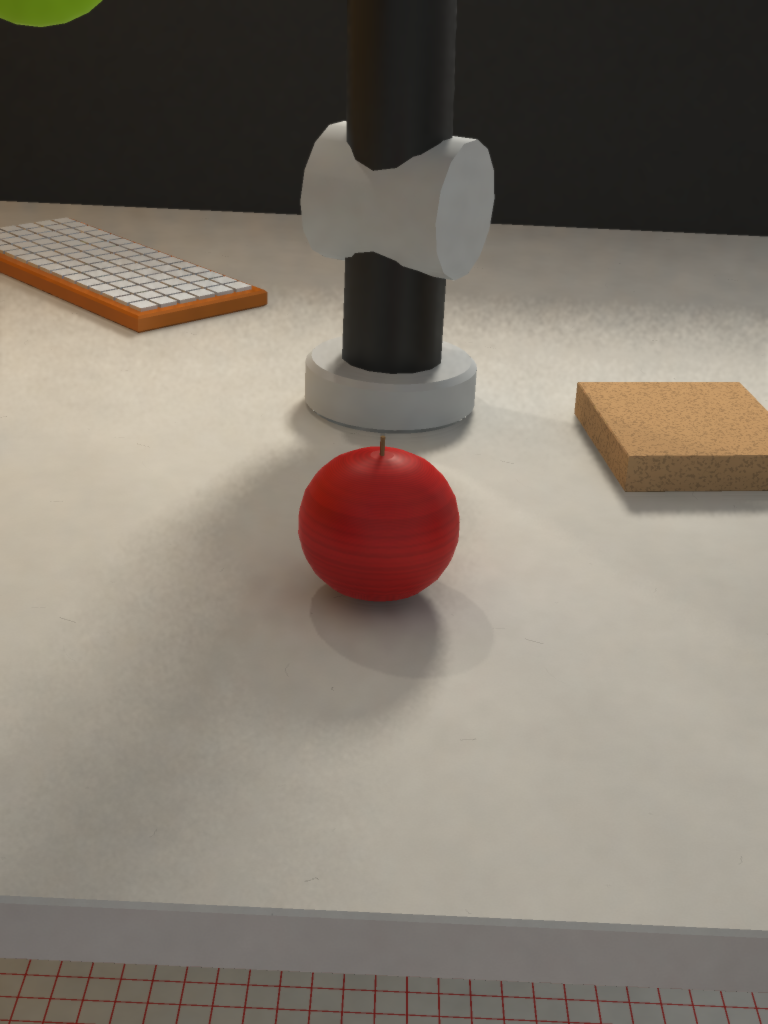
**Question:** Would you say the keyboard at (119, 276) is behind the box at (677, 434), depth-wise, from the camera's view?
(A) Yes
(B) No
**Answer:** (A) Yes

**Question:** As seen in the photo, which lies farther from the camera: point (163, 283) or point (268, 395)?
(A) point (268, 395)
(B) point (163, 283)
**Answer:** (B) point (163, 283)

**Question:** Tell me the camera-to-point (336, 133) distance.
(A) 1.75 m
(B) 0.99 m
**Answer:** (B) 0.99 m

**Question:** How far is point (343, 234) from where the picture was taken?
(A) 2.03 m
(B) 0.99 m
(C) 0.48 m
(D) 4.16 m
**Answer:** (B) 0.99 m

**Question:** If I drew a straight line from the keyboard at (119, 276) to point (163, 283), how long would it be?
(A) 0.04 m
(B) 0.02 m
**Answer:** (A) 0.04 m

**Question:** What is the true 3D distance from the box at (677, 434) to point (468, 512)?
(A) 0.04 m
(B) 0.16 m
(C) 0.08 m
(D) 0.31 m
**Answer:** (B) 0.16 m

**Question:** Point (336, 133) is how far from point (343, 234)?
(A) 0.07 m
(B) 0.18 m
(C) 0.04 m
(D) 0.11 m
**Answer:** (A) 0.07 m

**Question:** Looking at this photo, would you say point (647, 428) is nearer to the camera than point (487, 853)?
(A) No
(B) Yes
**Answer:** (A) No

